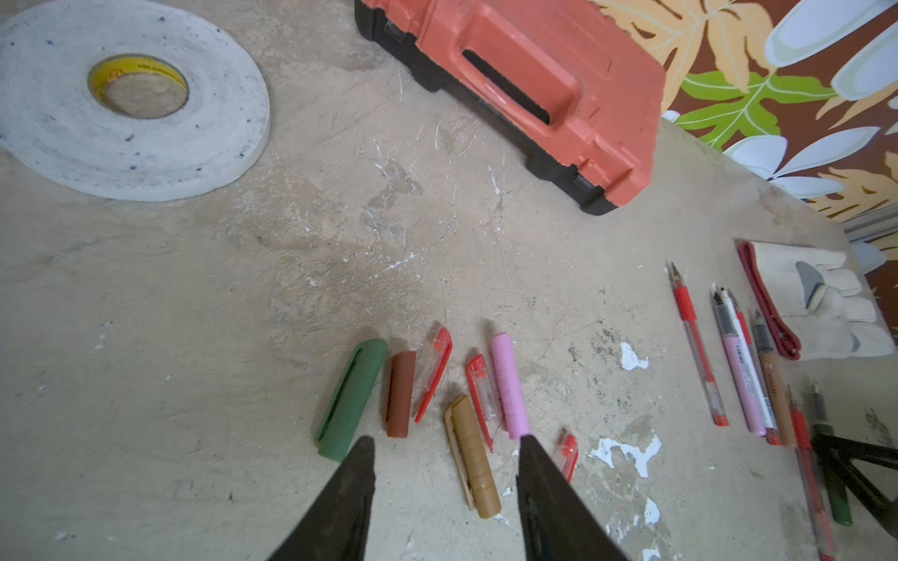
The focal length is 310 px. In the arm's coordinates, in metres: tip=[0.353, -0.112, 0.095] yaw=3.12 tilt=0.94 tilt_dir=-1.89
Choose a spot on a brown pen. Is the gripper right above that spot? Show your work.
Brown pen: pixel (469, 452)
Where the gripper would land: (384, 446)
Offset right in the picture ~ 0.044 m
Offset up in the picture ~ -0.004 m
Picture right, in the arm's axes = (cos(yaw), sin(yaw)) = (cos(3.12), sin(3.12)) = (-1.000, 0.022)
Picture up, in the arm's axes = (-sin(yaw), cos(yaw)) = (-0.022, -1.000)
Move = offset right * picture right + offset up * picture up = 0.044 * (-1.000, 0.022) + (-0.004) * (-0.022, -1.000) = (-0.044, 0.005) m
Target = tip + move = (0.353, -0.112) + (-0.044, 0.005) = (0.309, -0.107) m
Length of the move = sqrt((-0.044)**2 + 0.005**2) = 0.044 m
Lined up (within 0.02 m)? 0.044 >= 0.02, so no
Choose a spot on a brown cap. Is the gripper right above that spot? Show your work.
Brown cap: pixel (403, 361)
Where the gripper would land: (384, 446)
Offset right in the picture ~ 0.005 m
Offset up in the picture ~ 0.039 m
Picture right, in the arm's axes = (cos(yaw), sin(yaw)) = (cos(3.12), sin(3.12)) = (-1.000, 0.022)
Picture up, in the arm's axes = (-sin(yaw), cos(yaw)) = (-0.022, -1.000)
Move = offset right * picture right + offset up * picture up = 0.005 * (-1.000, 0.022) + 0.039 * (-0.022, -1.000) = (-0.006, -0.039) m
Target = tip + move = (0.353, -0.112) + (-0.006, -0.039) = (0.347, -0.151) m
Length of the move = sqrt((-0.006)**2 + (-0.039)**2) = 0.039 m
Lined up (within 0.02 m)? 0.039 >= 0.02, so no
